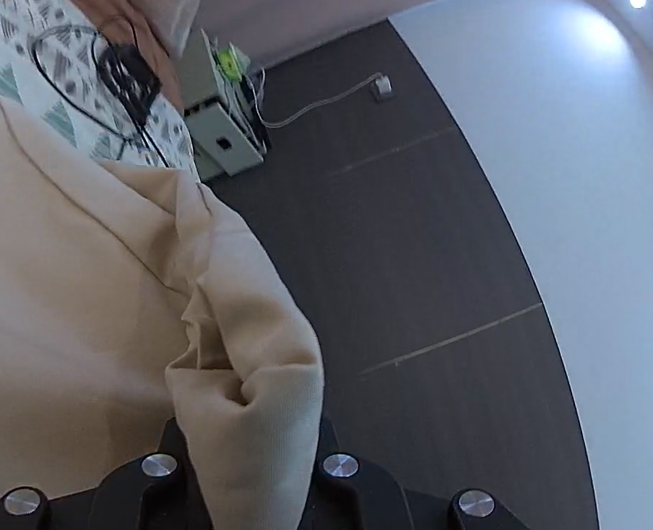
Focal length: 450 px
Question: Please verify whether the lens is less than 0.05 meters from the surface at (386, 513).
Answer: No

Question: Hey, which is nearer the camera, the surface at (494, 50) or the surface at (524, 431)?
Answer: The surface at (524, 431)

Question: how far is the surface at (356, 481) from the surface at (494, 50) in real life
Answer: About 2.06 meters

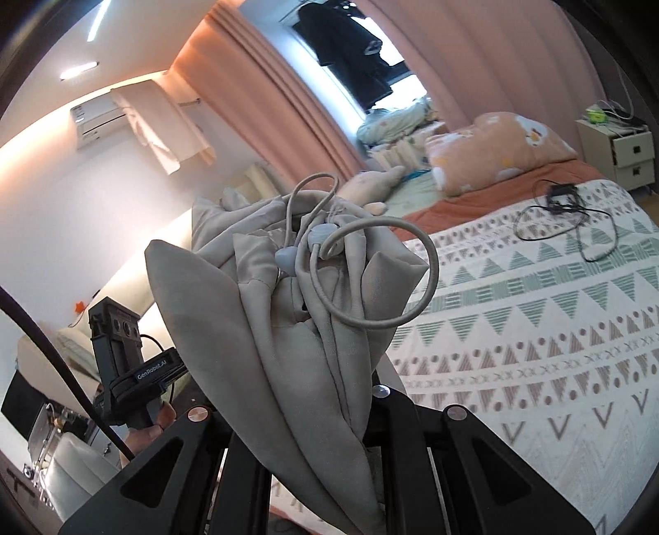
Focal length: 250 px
Question: Please verify whether the lens is less than 3.9 meters from the surface at (398, 117).
Answer: Yes

Question: Hey, which is nearer the camera, the surface at (277, 70) or the surface at (239, 377)?
Answer: The surface at (239, 377)

Question: how far is the surface at (398, 117) from the surface at (340, 141) in real life
Answer: About 0.46 meters

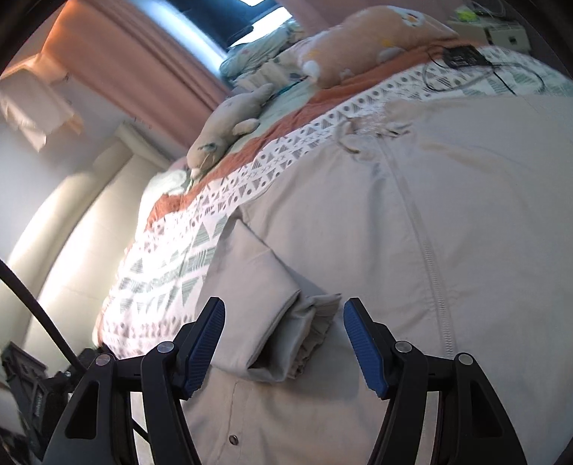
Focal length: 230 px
Question: Please verify whether the lens is less than 0.1 meters from the surface at (482, 219).
Answer: No

Question: Hey, which is nearer the camera, the surface at (460, 256) or the surface at (154, 142)?
Answer: The surface at (460, 256)

Question: how far is the surface at (447, 313) from the surface at (482, 219) in real life
Answer: About 0.12 meters

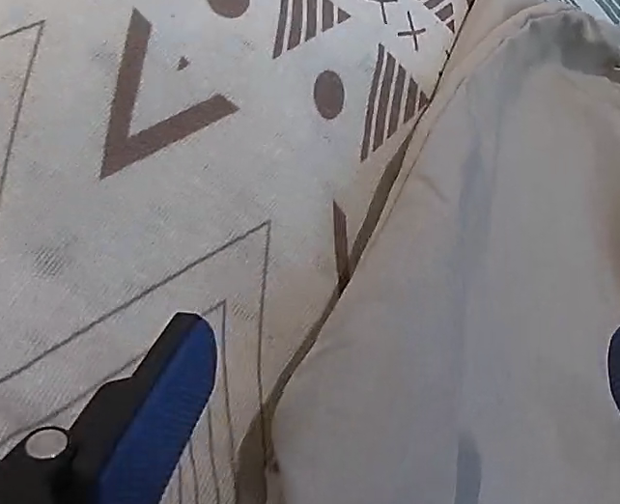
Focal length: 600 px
Question: Please verify whether the lens is less than 0.07 meters from the surface at (358, 359).
Answer: No

Question: Hey, which is nearer the camera, the surface at (70, 310) or the surface at (331, 188)?
Answer: The surface at (70, 310)

Question: how far is the surface at (358, 359) from the surface at (70, 310) in real life
Answer: About 0.07 meters

